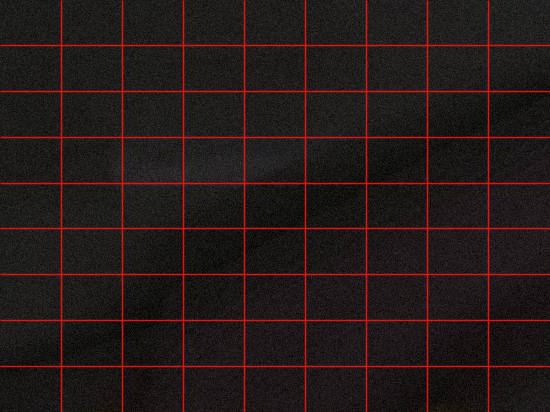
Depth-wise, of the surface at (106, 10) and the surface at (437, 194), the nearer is the surface at (106, 10).
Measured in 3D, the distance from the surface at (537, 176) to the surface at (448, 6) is 3 cm.
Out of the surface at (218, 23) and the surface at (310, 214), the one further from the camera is the surface at (310, 214).
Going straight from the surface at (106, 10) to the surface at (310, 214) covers 5 cm.
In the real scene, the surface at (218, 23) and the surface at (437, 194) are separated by 4 cm, point to point.
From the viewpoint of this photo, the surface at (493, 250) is 13 cm away.
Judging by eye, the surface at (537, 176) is 12 cm from the camera.
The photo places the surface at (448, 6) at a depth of 11 cm.
